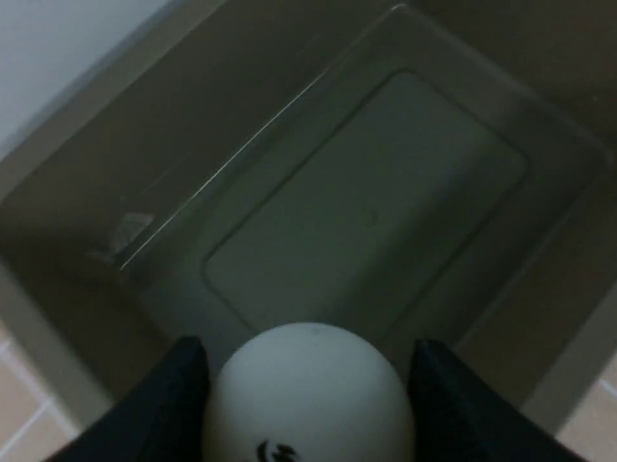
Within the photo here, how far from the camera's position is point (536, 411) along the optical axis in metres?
0.198

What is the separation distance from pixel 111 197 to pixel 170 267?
0.172 feet

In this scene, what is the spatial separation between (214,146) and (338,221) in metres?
0.079

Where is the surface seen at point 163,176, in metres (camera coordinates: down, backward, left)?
(-0.028, -0.299, 0.075)

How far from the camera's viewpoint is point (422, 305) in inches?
11.73

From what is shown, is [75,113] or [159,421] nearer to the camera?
[159,421]

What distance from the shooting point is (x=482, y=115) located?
338mm

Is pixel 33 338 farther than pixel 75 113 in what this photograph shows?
No

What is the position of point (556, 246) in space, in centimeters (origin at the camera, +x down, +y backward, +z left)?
(0.8, -30.3, -12.7)

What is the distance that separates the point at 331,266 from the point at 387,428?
8.51 inches

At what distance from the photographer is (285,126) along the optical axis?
341mm

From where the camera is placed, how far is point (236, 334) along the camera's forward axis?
0.294 meters

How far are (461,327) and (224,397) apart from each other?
0.718 feet

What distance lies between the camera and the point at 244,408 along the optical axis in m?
0.091

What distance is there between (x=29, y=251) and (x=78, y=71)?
8.8 centimetres

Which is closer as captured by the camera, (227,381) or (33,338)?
(227,381)

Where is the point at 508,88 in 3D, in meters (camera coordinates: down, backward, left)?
(-0.084, -0.346, -0.117)

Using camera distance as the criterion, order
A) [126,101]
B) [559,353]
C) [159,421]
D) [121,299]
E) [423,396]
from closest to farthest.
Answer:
[159,421] → [423,396] → [559,353] → [126,101] → [121,299]

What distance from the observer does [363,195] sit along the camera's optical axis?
0.321m

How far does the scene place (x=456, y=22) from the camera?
1.149ft

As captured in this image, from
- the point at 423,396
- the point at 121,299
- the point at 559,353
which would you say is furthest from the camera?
the point at 121,299

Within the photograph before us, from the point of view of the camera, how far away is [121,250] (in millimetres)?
306

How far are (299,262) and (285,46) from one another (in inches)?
4.55
